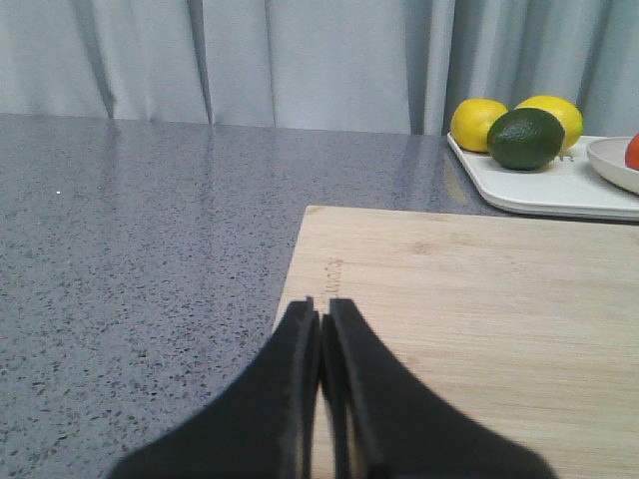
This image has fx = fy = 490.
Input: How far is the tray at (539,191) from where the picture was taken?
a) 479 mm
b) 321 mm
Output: a
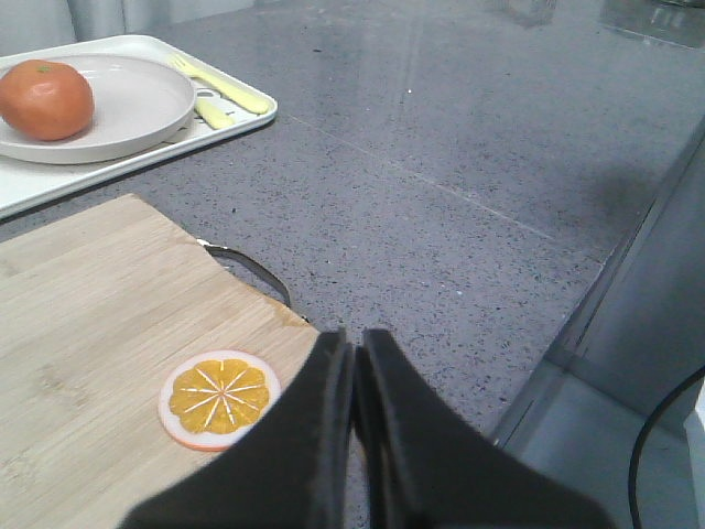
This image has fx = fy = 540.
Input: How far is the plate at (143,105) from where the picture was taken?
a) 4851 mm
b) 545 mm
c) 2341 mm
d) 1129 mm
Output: b
